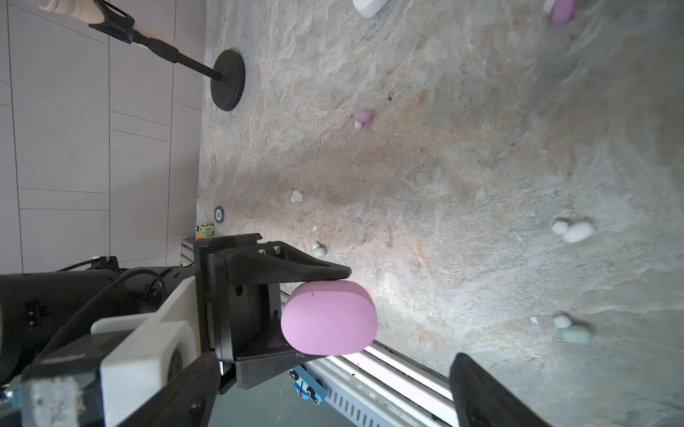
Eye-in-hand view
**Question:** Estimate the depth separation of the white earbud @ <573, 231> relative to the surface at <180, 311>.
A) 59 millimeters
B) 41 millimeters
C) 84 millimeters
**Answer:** C

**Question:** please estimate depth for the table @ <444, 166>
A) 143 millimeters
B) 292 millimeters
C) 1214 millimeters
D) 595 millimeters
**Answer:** B

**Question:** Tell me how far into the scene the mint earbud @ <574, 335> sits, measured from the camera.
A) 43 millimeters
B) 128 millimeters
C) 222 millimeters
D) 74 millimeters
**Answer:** C

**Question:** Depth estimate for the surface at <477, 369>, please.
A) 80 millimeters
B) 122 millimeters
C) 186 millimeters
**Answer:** A

